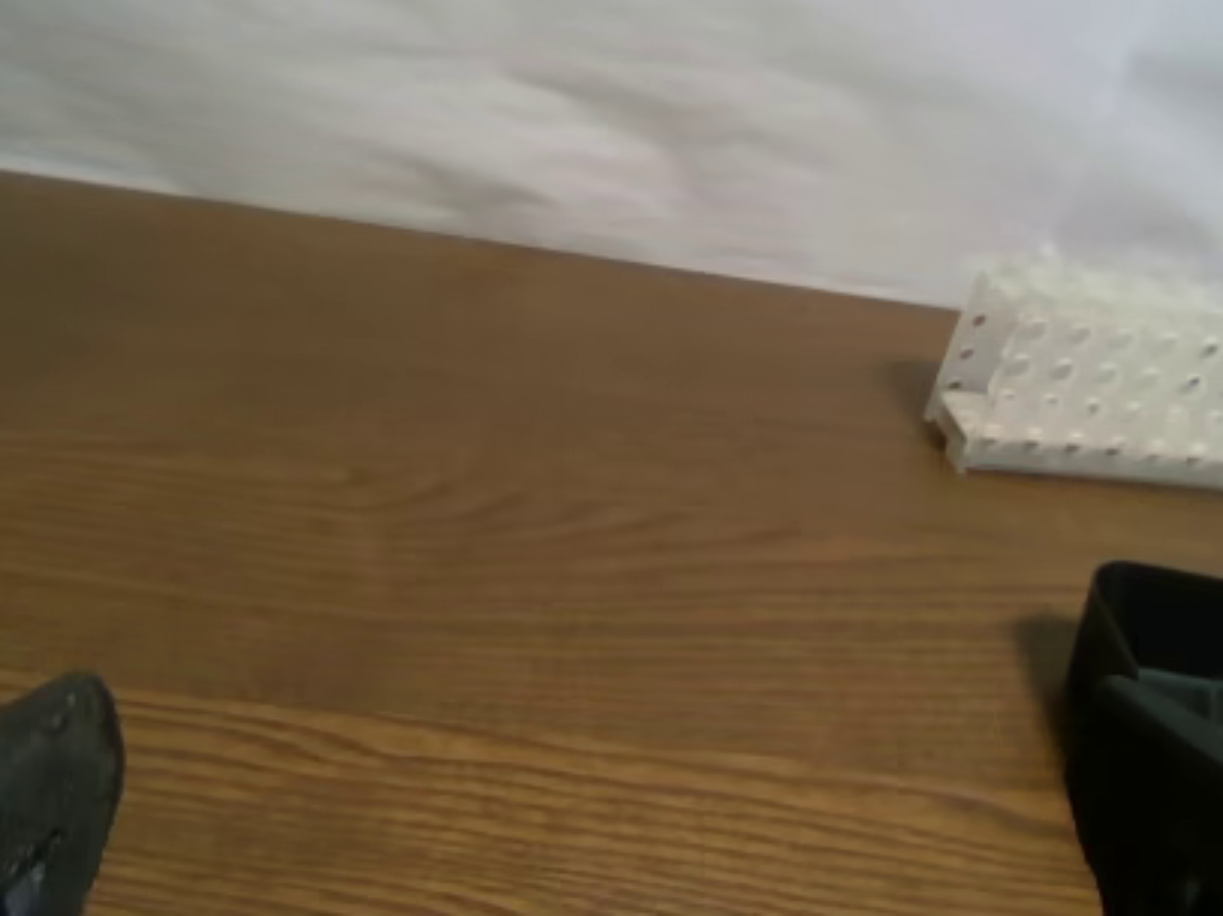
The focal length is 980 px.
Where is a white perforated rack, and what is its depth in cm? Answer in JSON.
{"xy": [1140, 378], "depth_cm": 45.9}
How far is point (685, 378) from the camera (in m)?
0.521
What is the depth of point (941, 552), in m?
0.422
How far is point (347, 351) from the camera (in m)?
0.497
